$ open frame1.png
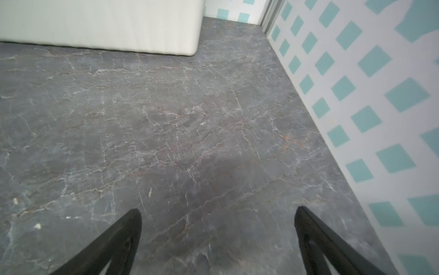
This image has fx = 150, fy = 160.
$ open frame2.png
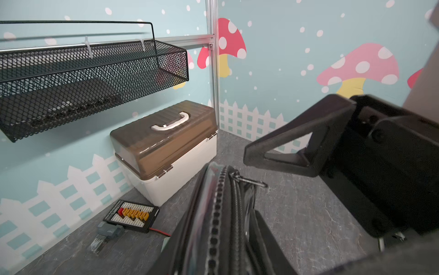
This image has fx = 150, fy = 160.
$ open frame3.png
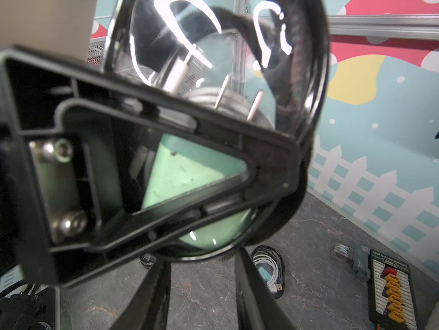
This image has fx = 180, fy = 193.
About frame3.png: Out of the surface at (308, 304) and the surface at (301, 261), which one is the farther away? surface at (301, 261)
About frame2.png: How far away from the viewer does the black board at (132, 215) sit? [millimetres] 453
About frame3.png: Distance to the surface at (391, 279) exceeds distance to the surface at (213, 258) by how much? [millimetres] 362
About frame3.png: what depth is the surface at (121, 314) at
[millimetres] 61
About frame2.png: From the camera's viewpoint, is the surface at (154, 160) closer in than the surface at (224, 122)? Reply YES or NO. YES
